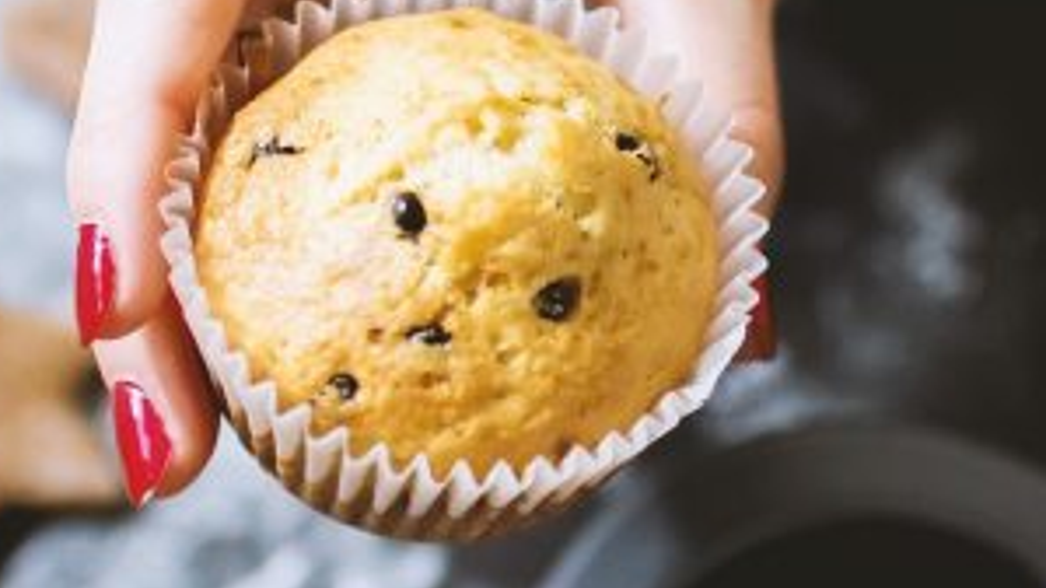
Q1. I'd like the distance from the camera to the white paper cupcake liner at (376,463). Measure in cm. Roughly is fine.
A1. Roughly 40 centimeters.

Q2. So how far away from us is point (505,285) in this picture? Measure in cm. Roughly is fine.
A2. It's roughly 40 centimeters from the lens.

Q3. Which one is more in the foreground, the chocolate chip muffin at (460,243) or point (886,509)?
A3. The chocolate chip muffin at (460,243), it seems.

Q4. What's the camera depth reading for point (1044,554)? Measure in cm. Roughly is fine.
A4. That's 47 centimeters.

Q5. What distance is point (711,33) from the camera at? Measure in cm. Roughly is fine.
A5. Its depth is about 45 centimeters.

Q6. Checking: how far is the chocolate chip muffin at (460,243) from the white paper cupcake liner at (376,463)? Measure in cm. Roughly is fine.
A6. Around 3 centimeters.

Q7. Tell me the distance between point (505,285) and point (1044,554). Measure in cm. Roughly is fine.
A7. Approximately 10 centimeters.

